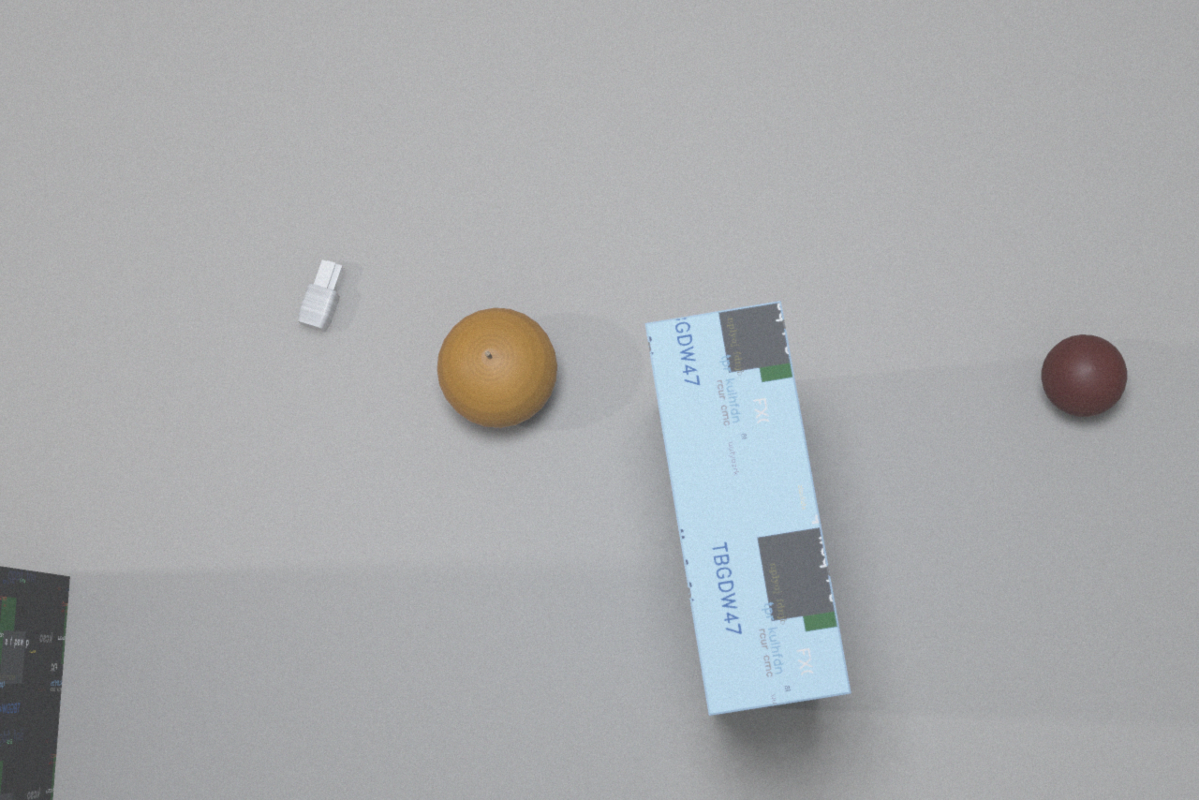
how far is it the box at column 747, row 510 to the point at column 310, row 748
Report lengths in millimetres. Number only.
318
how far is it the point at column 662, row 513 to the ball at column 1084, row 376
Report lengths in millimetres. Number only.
228
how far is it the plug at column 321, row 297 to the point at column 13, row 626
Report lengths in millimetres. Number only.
231
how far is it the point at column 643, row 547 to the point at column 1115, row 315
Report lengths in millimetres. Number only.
280
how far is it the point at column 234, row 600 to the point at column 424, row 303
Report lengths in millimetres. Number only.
190
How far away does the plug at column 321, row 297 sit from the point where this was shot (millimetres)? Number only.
875
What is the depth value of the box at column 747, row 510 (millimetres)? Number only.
658
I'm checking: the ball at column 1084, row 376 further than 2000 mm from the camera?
nope
